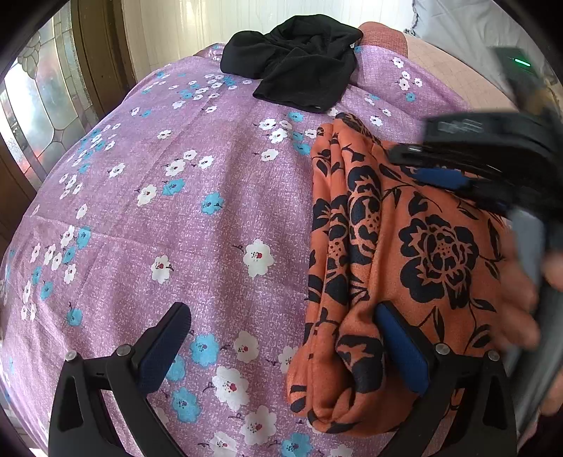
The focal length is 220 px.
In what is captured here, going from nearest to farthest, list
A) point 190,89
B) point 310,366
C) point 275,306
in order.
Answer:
point 310,366
point 275,306
point 190,89

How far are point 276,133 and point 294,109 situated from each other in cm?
8.3

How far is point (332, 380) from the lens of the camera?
0.075 meters

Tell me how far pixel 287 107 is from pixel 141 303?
303mm

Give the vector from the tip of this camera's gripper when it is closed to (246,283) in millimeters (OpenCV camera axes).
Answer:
(-22, -8, 10)

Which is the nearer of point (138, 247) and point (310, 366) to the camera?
point (310, 366)

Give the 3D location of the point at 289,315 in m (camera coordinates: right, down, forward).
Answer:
(0.005, 0.046, 0.132)

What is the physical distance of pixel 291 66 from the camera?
0.262m

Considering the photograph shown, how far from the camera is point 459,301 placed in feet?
0.315

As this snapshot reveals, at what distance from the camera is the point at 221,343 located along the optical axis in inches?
4.61

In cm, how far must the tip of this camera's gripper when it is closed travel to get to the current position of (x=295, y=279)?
2.1

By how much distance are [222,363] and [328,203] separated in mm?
128

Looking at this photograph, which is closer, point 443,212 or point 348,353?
point 348,353

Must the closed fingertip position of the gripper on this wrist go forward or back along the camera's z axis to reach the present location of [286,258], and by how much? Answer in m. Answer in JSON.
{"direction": "forward", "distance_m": 0.022}

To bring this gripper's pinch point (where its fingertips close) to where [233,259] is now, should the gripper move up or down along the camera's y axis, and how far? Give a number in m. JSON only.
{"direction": "up", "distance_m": 0.023}

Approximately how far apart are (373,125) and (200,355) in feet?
1.166

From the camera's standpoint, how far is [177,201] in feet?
0.573

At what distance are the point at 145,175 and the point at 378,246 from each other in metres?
0.230

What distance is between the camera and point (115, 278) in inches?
5.19

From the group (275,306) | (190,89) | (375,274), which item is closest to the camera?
(375,274)

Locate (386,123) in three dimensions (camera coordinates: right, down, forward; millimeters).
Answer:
(167, -188, 275)

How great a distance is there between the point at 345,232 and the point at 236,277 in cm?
7.6

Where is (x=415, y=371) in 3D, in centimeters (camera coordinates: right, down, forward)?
(5.4, 5.2, 6.3)

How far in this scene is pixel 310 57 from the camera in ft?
0.857

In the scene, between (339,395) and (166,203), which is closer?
(339,395)

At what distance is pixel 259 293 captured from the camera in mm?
138

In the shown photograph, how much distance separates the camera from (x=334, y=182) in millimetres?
150
